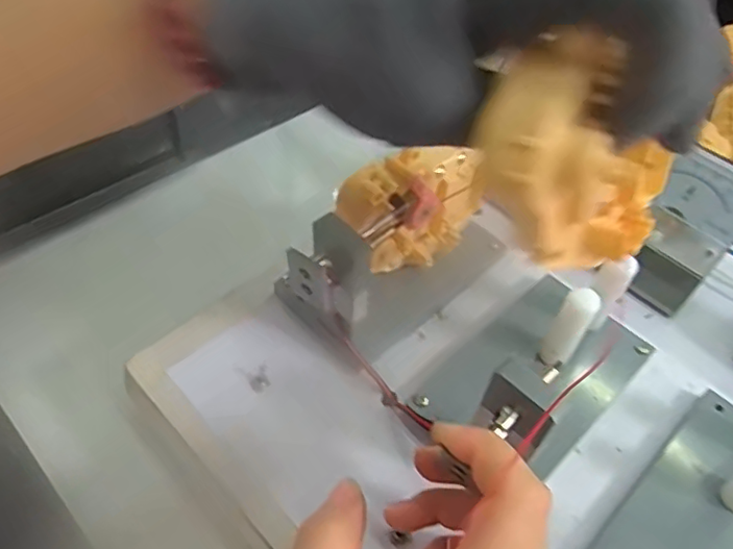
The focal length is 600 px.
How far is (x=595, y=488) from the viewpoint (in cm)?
27.3

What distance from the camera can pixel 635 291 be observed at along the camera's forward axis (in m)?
0.344

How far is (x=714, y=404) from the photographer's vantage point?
293mm

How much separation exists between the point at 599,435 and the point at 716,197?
0.457ft

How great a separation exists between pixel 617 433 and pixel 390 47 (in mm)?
226

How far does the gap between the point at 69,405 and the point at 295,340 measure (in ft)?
0.492

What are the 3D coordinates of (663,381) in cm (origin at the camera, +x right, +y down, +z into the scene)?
(15.5, 5.6, 30.8)

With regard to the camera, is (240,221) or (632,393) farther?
(240,221)

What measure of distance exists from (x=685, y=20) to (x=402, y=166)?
0.536 feet

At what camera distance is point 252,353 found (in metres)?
0.311

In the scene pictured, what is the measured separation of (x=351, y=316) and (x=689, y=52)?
18.1 centimetres

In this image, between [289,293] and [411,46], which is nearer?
[411,46]

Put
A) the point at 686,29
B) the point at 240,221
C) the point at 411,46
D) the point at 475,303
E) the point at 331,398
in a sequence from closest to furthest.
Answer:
1. the point at 686,29
2. the point at 411,46
3. the point at 331,398
4. the point at 475,303
5. the point at 240,221

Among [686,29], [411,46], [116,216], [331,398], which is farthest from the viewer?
[116,216]

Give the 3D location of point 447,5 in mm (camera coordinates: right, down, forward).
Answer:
(21, -69, 152)

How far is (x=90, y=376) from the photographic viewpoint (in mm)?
376

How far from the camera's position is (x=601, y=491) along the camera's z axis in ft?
0.893

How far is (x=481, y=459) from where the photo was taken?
185 millimetres

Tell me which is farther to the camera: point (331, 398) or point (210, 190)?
point (210, 190)

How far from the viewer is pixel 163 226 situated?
492mm

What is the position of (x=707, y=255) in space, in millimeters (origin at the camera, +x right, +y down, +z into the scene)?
(178, -10, 308)

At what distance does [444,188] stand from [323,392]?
0.120 m

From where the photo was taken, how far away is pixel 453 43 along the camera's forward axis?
0.155m
